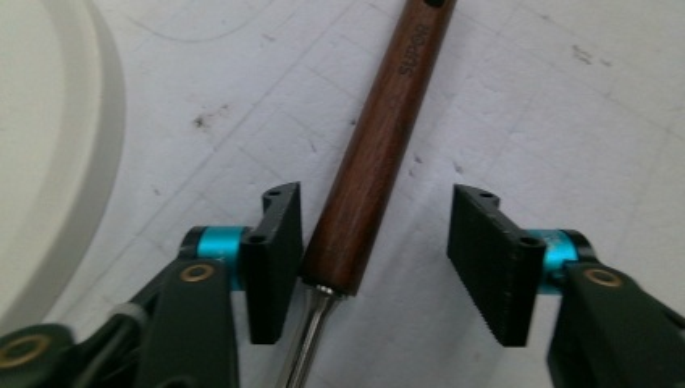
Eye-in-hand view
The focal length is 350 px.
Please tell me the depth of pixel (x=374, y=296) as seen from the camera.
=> 106mm, roughly.
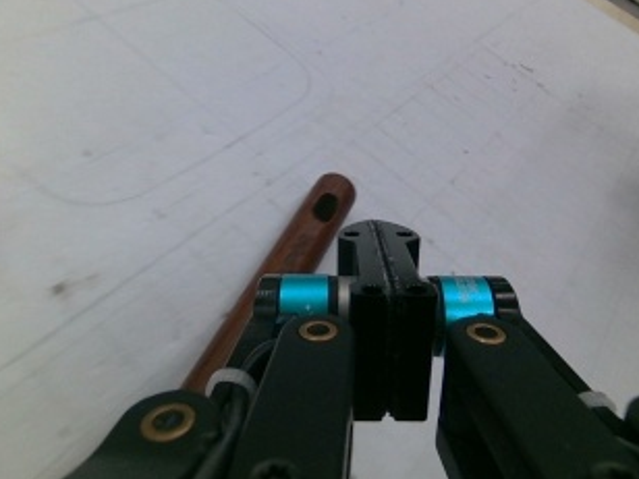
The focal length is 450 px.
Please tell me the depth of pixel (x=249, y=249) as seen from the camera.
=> 171mm, roughly.
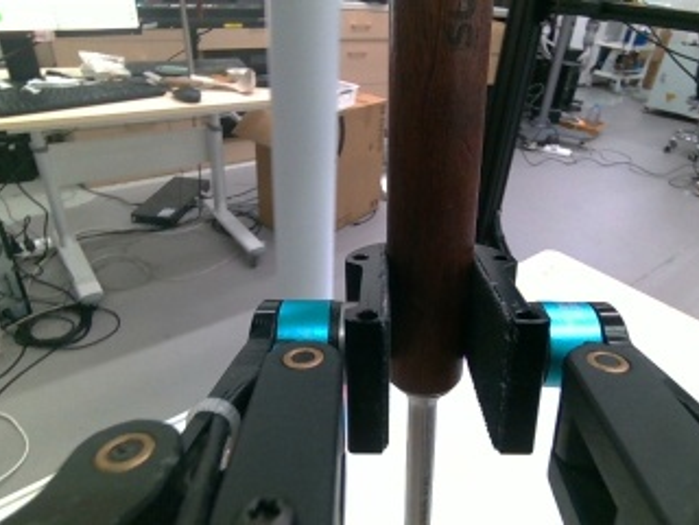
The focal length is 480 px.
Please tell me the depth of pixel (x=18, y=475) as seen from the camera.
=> 1110mm, roughly.
